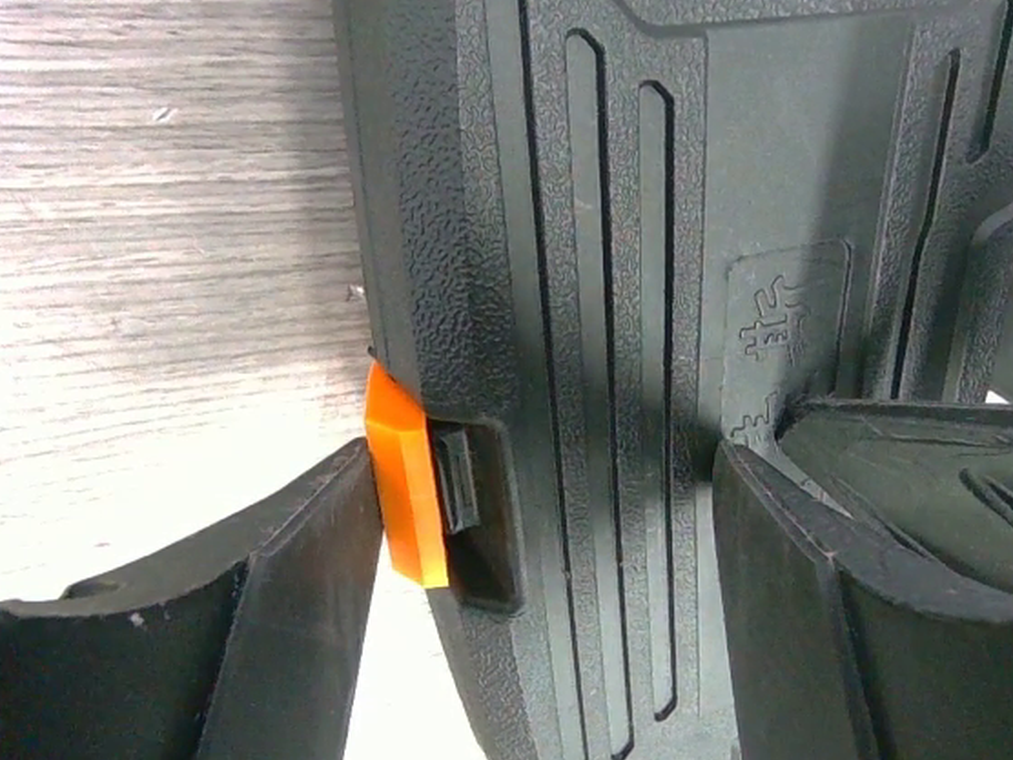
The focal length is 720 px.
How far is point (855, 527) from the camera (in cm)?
9.8
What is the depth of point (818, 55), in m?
0.122
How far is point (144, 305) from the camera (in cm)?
15.5
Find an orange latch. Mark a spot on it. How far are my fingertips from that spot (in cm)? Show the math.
Where the fingertips would meet: at (541, 458), depth ≈ 14.9 cm
Orange latch: at (396, 420), depth ≈ 12.3 cm
Ahead = object depth - fingertip depth = 12.3 - 14.9 = -2.6 cm
Right of the fingertips ≈ -2.5 cm
Down from the fingertips ≈ -0.9 cm
Distance = √(ahead² + right² + down²) = √((-2.6)² + (-2.5)² + (-0.9)²) = 3.7 cm
